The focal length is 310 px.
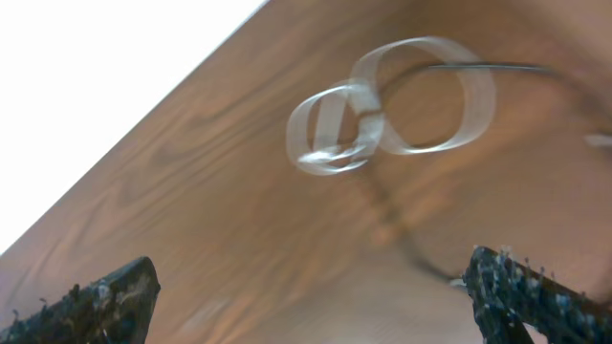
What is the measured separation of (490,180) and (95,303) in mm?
321

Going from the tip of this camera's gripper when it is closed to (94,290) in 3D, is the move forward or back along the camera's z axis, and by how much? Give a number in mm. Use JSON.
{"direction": "back", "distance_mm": 25}

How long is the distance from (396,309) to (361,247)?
2.73 inches

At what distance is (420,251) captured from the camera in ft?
1.02

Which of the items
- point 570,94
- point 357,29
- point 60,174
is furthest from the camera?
point 60,174

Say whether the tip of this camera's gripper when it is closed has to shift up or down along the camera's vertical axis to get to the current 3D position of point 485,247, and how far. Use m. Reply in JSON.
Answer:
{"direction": "down", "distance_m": 0.037}

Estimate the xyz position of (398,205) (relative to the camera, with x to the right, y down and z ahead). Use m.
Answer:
(0.100, 0.037, 0.325)

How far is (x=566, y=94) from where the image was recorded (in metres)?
0.28

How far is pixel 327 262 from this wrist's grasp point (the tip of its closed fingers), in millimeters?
262

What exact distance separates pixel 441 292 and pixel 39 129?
0.53 meters

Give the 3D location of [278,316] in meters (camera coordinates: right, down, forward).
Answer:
(-0.028, 0.170, 0.359)

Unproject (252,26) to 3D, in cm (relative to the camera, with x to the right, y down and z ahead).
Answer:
(-7.0, -20.0, 42.9)

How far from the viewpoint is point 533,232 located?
0.28 m

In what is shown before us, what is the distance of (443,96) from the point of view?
1.056 ft

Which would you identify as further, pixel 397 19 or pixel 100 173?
pixel 100 173

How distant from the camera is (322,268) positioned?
347mm

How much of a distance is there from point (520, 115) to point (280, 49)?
0.930ft

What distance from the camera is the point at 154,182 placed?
18.14 inches

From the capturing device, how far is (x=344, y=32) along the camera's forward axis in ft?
1.23

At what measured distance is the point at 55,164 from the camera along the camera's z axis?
0.48 meters

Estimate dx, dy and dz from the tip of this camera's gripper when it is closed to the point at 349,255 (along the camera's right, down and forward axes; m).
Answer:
(0.051, 0.058, 0.243)

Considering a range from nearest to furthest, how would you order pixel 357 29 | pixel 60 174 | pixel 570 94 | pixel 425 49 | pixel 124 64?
pixel 570 94 → pixel 425 49 → pixel 357 29 → pixel 124 64 → pixel 60 174

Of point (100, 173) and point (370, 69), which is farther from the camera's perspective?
point (100, 173)

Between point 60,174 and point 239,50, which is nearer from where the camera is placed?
point 239,50

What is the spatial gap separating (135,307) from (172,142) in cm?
40.9

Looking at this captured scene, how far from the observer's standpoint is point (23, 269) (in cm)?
55.4

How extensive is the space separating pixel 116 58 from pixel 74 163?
21.4cm
